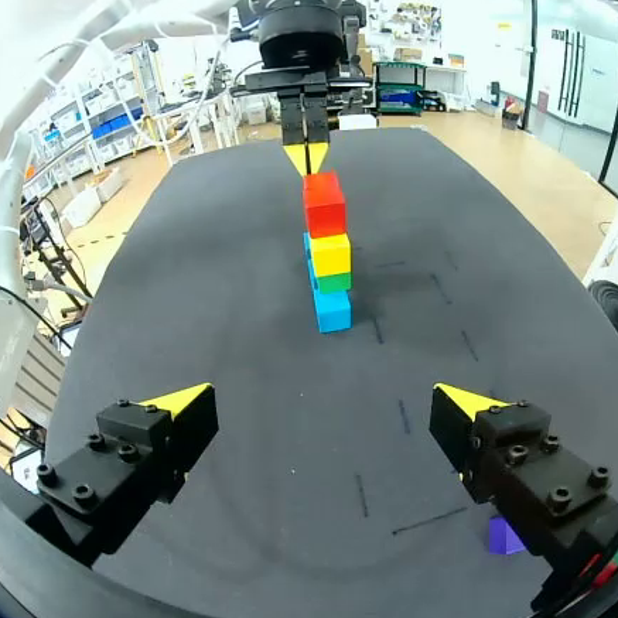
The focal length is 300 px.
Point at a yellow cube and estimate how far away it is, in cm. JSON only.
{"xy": [330, 251], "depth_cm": 23.4}
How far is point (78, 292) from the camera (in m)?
1.259
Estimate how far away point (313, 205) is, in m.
0.219
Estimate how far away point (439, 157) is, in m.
0.564
